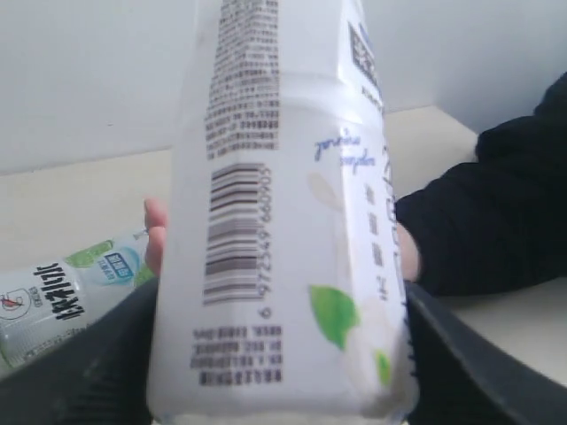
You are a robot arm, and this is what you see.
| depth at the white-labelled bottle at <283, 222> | 9 cm. |
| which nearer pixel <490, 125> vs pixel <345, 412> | Pixel <345, 412>. |
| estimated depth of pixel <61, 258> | 33 cm. |
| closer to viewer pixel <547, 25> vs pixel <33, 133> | Pixel <33, 133>. |
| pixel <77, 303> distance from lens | 31 cm. |
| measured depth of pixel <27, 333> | 30 cm. |
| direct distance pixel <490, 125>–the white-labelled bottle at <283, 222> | 95 cm. |
